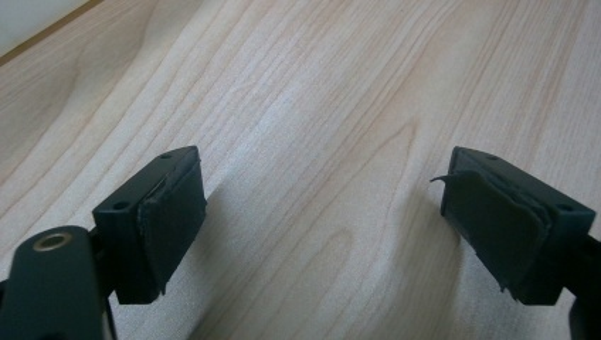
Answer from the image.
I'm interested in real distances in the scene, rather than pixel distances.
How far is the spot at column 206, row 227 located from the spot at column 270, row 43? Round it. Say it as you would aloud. eight centimetres
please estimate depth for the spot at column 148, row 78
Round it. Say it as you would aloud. twelve centimetres
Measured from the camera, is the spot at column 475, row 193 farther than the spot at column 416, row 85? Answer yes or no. no
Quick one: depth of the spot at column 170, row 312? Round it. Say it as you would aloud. nine centimetres
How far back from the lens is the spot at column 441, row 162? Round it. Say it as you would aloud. eleven centimetres
